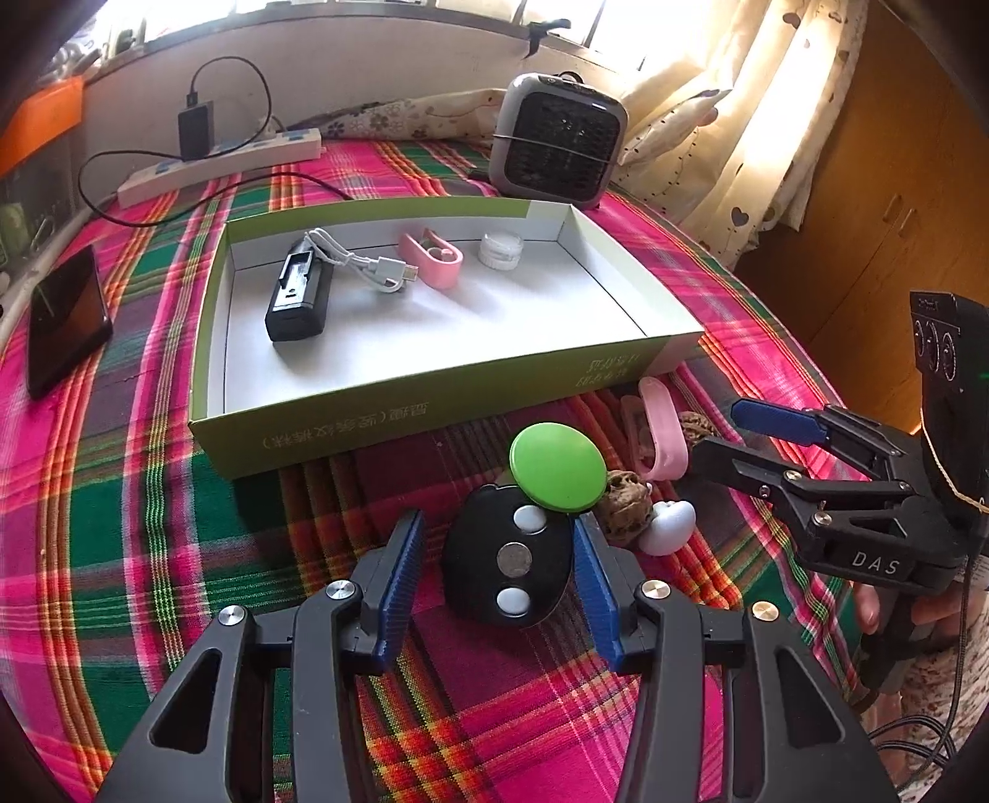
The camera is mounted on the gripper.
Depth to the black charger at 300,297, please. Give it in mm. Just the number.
147

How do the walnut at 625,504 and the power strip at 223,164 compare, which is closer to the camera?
walnut

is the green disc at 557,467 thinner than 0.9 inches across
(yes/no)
no

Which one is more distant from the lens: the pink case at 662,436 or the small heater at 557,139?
small heater

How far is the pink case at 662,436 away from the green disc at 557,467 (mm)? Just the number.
62

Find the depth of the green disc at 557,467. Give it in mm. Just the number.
119

